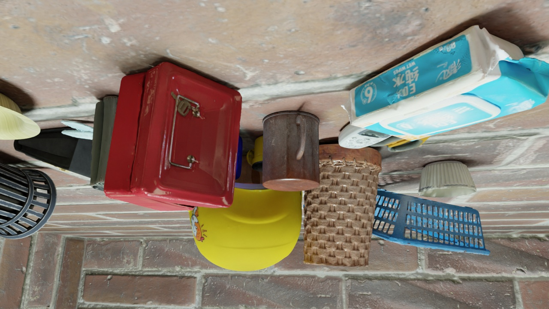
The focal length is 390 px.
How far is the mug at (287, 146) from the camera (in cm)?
59.1
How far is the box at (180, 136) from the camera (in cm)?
48.8
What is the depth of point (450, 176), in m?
0.820
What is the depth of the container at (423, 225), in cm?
89.9
